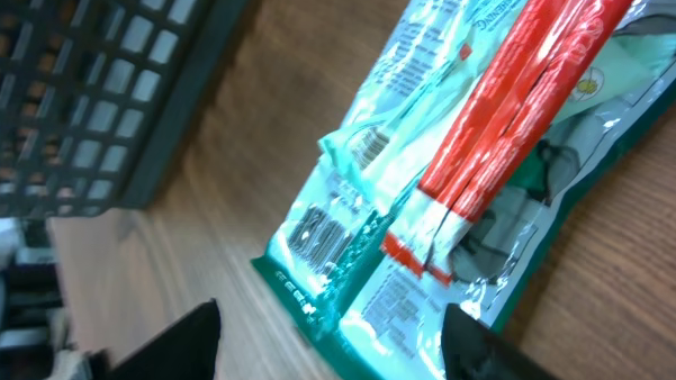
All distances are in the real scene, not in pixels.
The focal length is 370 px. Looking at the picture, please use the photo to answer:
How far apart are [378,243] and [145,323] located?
268 mm

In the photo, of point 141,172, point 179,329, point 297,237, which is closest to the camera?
point 179,329

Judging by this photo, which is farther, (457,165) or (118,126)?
(118,126)

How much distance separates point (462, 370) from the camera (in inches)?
3.17

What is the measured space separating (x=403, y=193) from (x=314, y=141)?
10.7 cm

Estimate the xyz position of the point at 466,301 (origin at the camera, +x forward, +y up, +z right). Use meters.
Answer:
(0.158, -0.048, 0.055)

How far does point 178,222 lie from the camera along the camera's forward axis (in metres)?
0.332

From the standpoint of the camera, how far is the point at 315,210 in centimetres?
21.5

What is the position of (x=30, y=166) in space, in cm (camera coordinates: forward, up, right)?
(27.8, 1.8, -24.1)

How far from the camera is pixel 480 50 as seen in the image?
0.141 m

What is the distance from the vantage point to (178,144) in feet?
1.169

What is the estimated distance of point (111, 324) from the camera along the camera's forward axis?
1.241 feet

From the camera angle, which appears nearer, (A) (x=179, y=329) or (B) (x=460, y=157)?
(A) (x=179, y=329)

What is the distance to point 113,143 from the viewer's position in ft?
1.031

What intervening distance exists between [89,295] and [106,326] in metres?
0.064

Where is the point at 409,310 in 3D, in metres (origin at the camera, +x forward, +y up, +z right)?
(0.173, -0.057, 0.034)

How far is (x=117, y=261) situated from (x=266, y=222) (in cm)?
23.8

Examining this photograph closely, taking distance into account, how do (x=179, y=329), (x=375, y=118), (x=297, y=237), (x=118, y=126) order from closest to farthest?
(x=179, y=329)
(x=375, y=118)
(x=297, y=237)
(x=118, y=126)

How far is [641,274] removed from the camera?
13.8 centimetres

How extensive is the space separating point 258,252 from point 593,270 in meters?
0.198

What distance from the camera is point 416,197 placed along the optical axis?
0.139 meters

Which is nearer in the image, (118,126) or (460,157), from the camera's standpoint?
(460,157)

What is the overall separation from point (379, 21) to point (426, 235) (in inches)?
6.25
